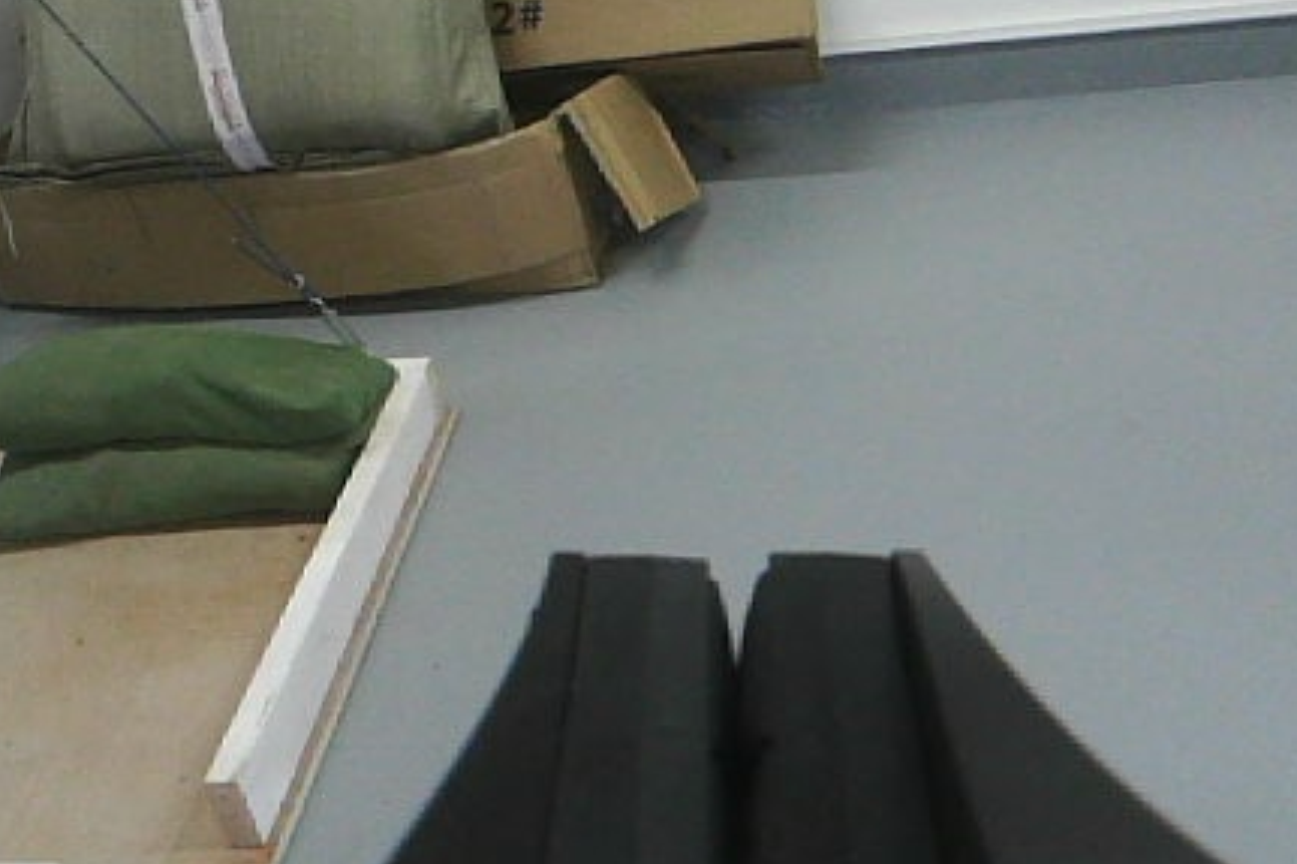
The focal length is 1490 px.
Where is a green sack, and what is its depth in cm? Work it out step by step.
Position in the image: (118, 383)
Endpoints: (163, 325), (166, 442)
Apparent span = √((166 − 163)² + (442 − 325)²) = 117 px
Real span ≈ 12.9 cm
Depth = focal length × real span ÷ apparent span = 1490 × 12.9 ÷ 117 = 164.3 cm
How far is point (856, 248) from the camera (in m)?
2.095
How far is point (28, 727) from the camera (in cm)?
141.4
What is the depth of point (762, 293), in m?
2.015
